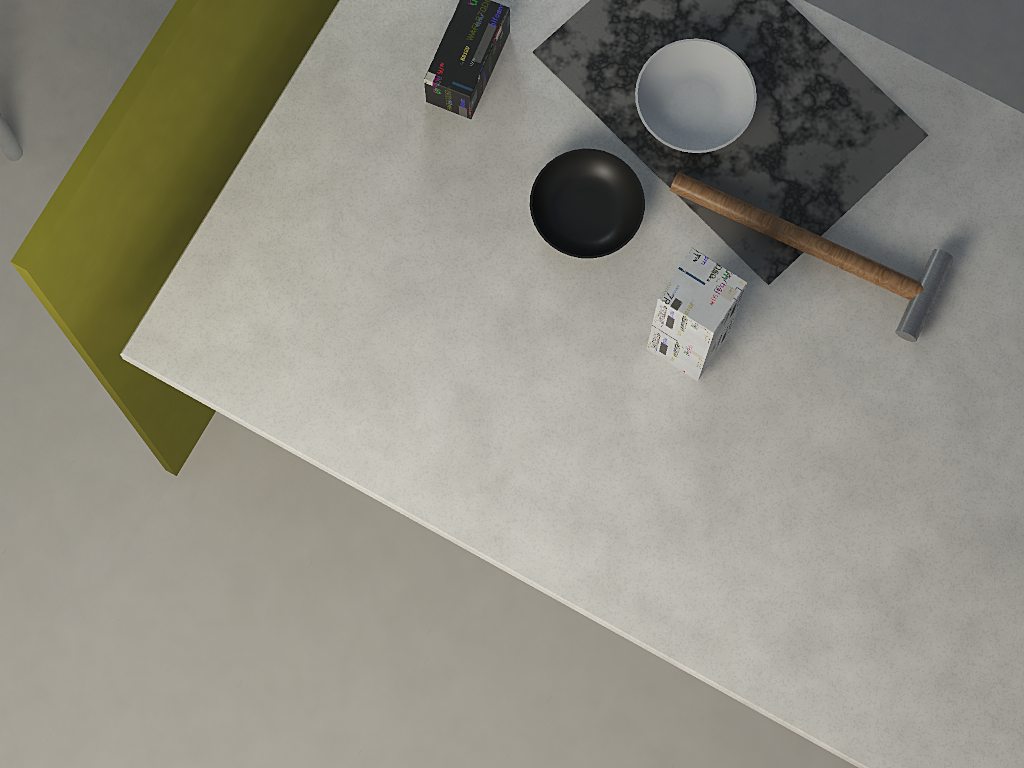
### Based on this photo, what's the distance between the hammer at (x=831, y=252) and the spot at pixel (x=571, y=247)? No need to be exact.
0.3m

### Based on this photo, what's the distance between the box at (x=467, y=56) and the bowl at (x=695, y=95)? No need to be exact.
0.3m

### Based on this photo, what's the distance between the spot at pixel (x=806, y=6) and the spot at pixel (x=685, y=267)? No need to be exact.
0.5m

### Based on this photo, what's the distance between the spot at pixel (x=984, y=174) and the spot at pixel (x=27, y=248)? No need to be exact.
1.1m

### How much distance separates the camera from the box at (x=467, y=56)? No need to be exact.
2.7m

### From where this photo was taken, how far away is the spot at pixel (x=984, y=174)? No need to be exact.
2.7m

